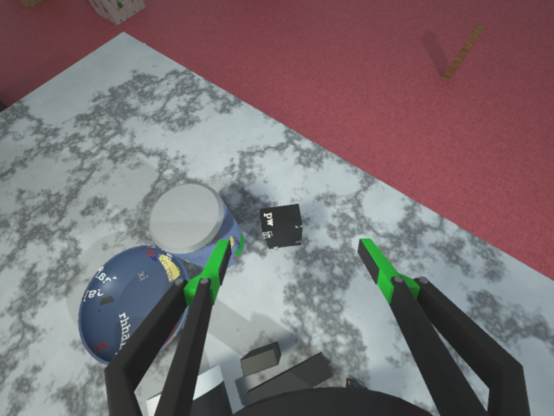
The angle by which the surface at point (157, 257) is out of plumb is 41 deg.
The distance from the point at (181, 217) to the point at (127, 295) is 6 in.
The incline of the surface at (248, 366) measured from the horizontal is 0 deg.
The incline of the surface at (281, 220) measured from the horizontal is 0 deg.
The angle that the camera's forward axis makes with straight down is 24 deg.
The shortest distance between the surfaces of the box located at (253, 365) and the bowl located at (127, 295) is 3 in.
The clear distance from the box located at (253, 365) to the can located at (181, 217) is 4 in.
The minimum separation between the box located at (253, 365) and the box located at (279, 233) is 4 in.
